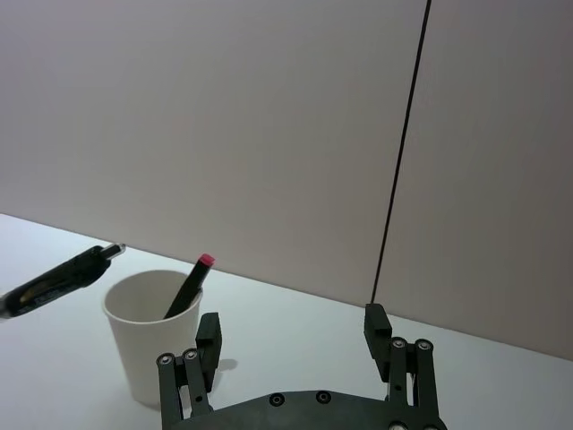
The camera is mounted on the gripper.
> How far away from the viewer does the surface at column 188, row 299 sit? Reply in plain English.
Relative to the camera, the surface at column 188, row 299 sits at a depth of 30.5 cm.
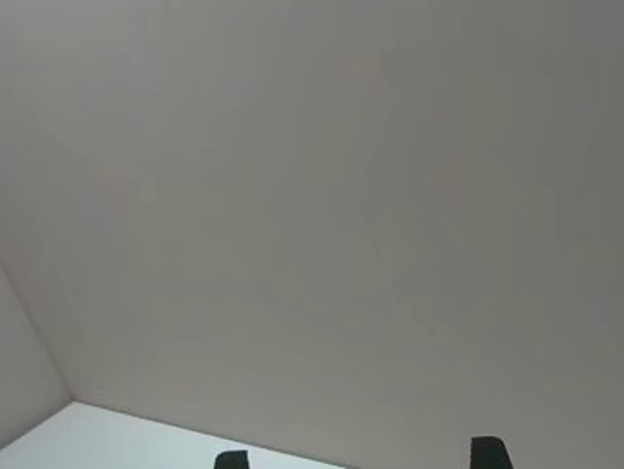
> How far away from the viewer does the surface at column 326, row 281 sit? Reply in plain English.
Relative to the camera, the surface at column 326, row 281 sits at a depth of 48.9 cm.
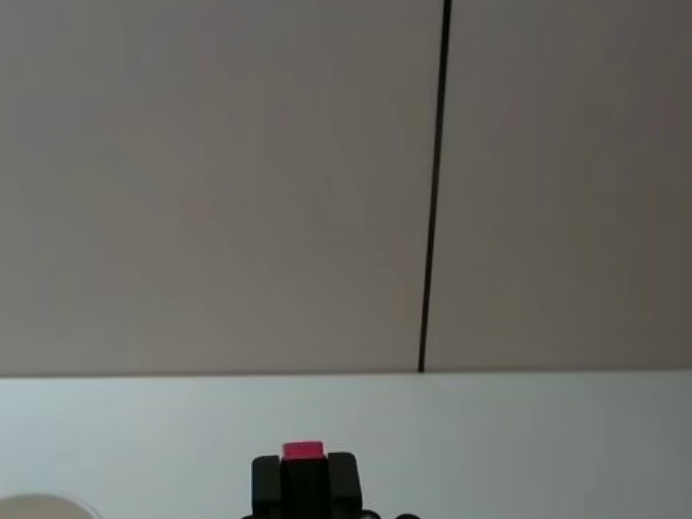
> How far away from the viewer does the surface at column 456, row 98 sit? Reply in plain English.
Relative to the camera, the surface at column 456, row 98 sits at a depth of 31.7 cm.
